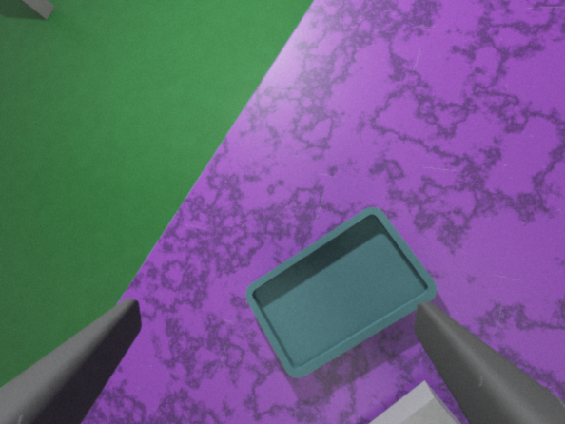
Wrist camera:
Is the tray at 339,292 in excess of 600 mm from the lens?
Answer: No.
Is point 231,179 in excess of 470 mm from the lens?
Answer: No.
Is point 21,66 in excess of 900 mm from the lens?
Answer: Yes.
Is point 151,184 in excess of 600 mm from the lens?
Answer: Yes.
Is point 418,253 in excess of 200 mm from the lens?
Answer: Yes.
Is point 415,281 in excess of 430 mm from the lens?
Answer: No.
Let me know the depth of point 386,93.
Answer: 342 mm.
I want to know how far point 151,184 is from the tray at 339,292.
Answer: 990 mm.
